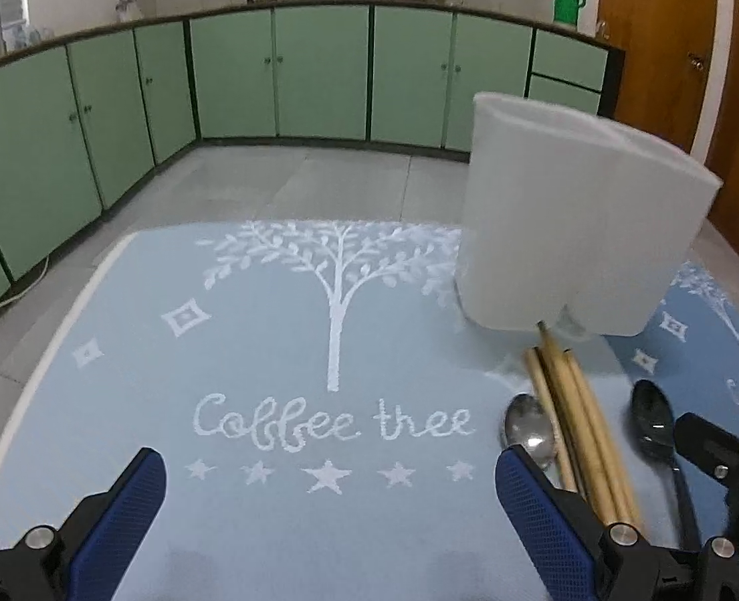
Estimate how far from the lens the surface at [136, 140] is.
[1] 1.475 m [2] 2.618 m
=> 1
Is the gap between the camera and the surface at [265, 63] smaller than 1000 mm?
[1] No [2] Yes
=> 1
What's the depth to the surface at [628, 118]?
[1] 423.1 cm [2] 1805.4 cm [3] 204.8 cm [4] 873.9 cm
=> 3
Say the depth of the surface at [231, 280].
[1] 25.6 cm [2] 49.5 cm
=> 1
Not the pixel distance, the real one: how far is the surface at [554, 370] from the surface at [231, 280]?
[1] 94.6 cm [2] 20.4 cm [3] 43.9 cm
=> 2
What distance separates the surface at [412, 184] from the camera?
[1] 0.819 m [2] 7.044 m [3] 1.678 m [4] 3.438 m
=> 3
